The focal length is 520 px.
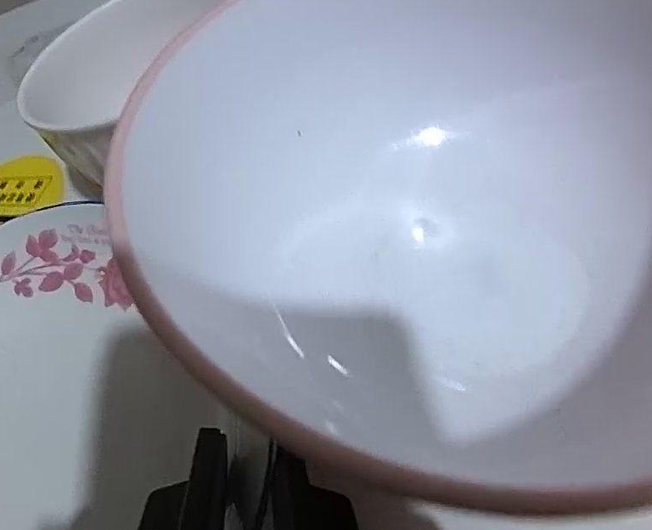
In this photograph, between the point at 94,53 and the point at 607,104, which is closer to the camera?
the point at 607,104

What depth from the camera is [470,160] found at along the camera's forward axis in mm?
157

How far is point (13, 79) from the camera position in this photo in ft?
1.067

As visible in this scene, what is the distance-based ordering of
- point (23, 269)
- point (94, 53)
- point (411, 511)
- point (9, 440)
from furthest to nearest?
point (94, 53) → point (23, 269) → point (9, 440) → point (411, 511)

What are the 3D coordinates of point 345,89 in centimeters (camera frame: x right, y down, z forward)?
(0.6, -5.0, 14.3)

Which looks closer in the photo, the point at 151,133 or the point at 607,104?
the point at 151,133

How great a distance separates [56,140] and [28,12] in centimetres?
40.8

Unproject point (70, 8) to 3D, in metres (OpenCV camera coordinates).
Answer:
(-0.219, -0.238, 0.389)

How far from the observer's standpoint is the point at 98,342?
15.6cm

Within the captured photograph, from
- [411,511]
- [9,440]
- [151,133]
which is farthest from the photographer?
[9,440]

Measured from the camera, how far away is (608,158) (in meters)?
0.139

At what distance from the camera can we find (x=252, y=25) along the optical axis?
12.5 cm

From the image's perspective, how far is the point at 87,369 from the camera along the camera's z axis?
0.152 m

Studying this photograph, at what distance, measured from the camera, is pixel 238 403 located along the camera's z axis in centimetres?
5.9

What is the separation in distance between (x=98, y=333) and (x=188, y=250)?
8.0 cm

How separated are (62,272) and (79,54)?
100 millimetres

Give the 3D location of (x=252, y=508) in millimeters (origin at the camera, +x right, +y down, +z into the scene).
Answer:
(-16, 55, 109)

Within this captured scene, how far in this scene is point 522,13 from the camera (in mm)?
135

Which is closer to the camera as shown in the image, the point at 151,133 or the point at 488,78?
the point at 151,133

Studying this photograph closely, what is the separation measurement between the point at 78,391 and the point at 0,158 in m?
0.188

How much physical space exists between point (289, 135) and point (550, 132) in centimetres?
8.0

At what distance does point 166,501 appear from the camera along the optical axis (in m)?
0.086

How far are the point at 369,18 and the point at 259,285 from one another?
82 mm
